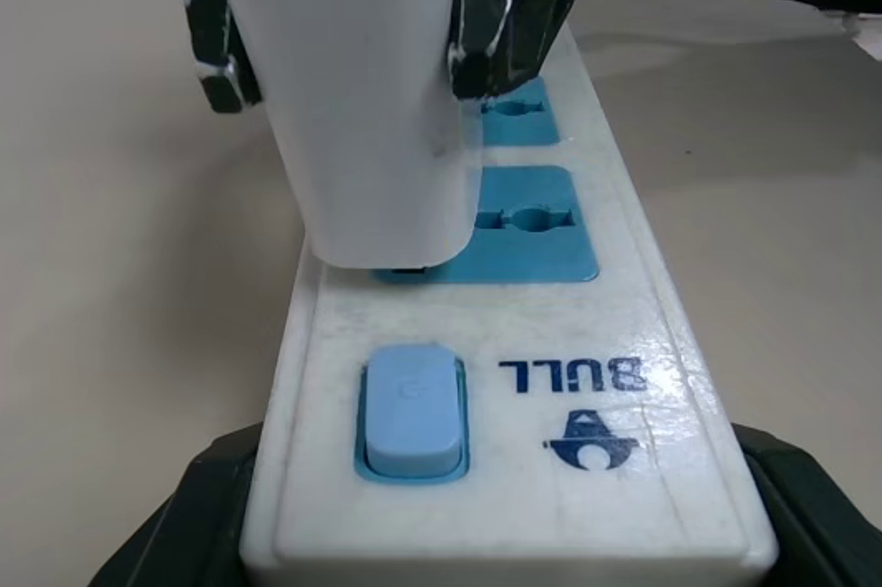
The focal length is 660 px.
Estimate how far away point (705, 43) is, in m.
0.23
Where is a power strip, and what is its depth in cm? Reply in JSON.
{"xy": [604, 519], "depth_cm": 6.9}
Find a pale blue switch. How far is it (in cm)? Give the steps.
Location: (411, 420)
Edges: (365, 412), (461, 412)
Size in the image = 461 - 365 = 96 px
Physical size: about 1.1 cm
Distance = focal length * physical size / size in the image = 660 * 1.1 / 96 = 7.6 cm
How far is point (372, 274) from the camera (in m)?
0.10
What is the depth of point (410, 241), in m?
0.09
